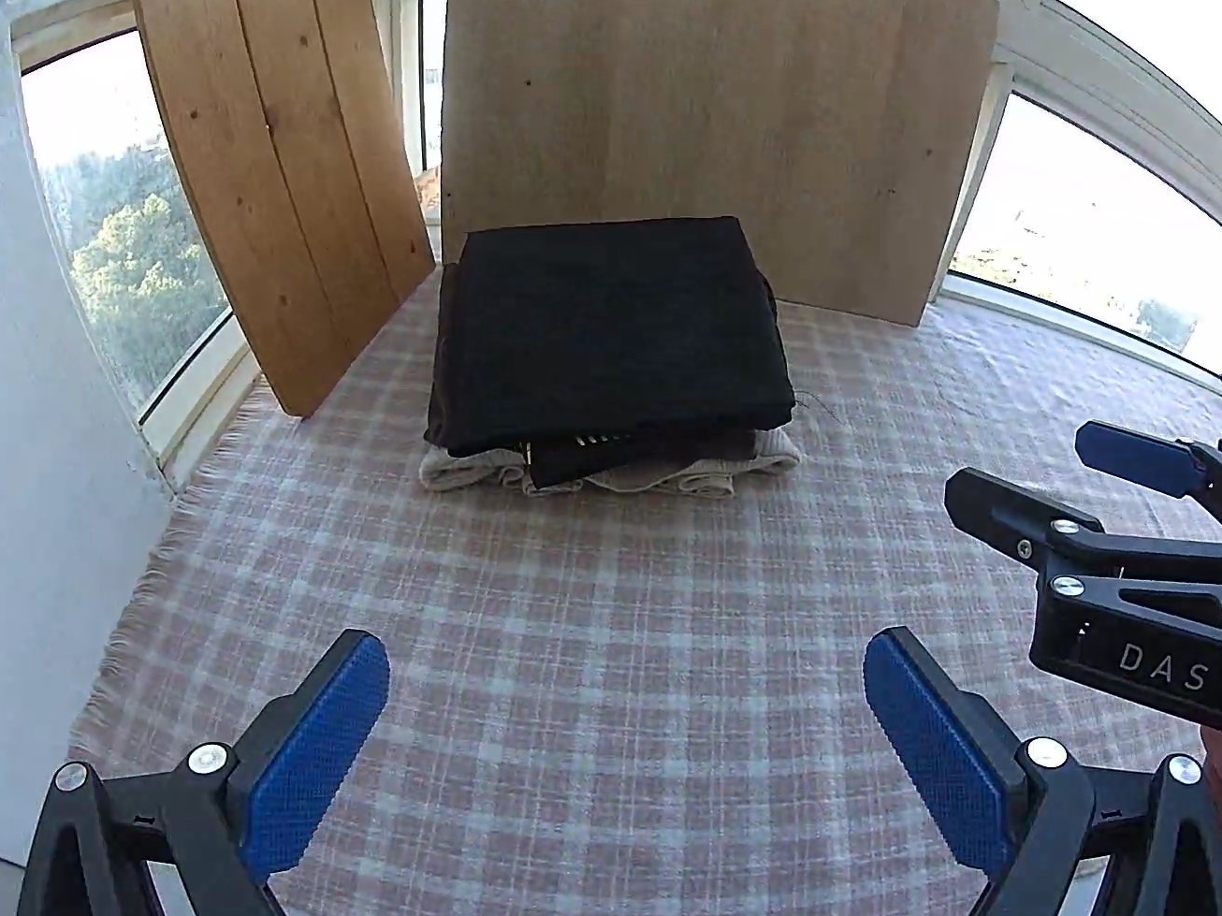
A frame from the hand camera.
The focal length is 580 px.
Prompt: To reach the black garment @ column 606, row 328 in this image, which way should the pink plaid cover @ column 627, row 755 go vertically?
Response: up

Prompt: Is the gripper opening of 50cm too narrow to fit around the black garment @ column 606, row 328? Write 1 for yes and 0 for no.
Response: 0

